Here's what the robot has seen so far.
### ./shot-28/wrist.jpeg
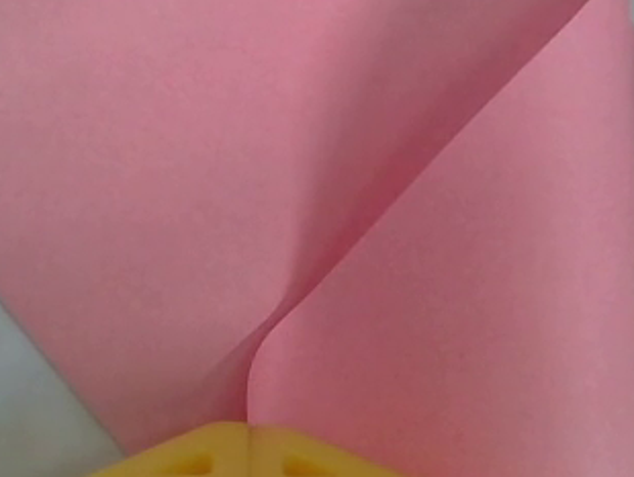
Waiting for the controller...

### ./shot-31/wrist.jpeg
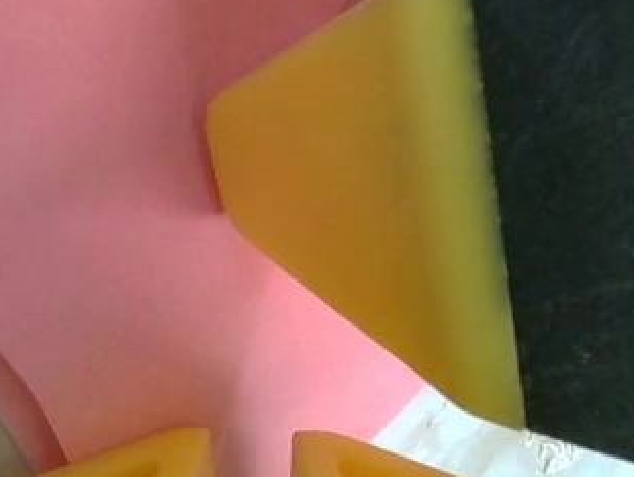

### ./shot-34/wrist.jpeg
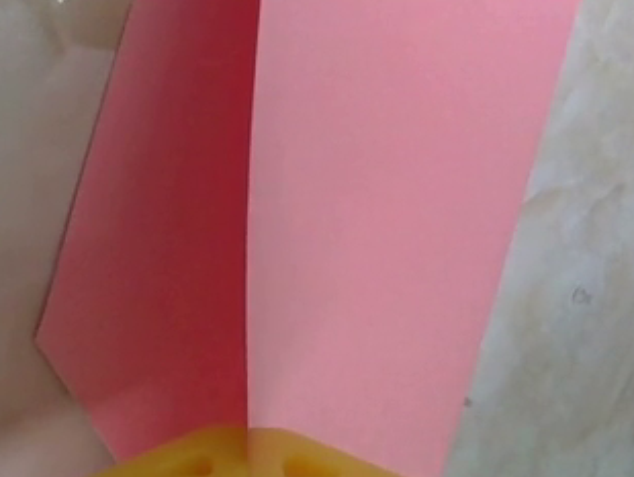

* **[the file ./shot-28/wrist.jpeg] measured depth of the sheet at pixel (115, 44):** 9.8 cm
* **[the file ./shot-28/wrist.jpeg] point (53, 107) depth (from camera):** 9.5 cm
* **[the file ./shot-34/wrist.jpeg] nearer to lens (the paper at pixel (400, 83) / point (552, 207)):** the paper at pixel (400, 83)
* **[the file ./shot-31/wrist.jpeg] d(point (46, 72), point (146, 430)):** 4.1 cm
